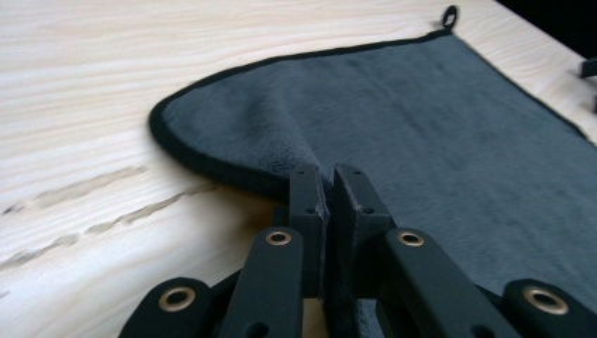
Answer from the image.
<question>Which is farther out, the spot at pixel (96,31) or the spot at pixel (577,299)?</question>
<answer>spot at pixel (96,31)</answer>
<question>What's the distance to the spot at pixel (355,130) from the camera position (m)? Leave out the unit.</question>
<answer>0.219</answer>
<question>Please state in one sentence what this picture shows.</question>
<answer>The picture shows a black gripper at a dark grey cloth with black edging, which lies on a pale wooden surface.</answer>
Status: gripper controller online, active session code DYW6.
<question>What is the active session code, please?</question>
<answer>The active session code is DYW6.</answer>
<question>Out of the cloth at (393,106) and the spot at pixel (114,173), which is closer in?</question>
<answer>spot at pixel (114,173)</answer>
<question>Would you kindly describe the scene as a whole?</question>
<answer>A dark grey cloth with a black border and a small hanging loop at one corner is spread over a light wood-grain surface. The two black jaws of a gripper, fitted with brass-coloured rings, reach in from the bottom of the view to the edge of the cloth. Part of a dark object is visible at the right edge, and the top right corner is black.</answer>
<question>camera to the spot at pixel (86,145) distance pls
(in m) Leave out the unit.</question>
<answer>0.157</answer>
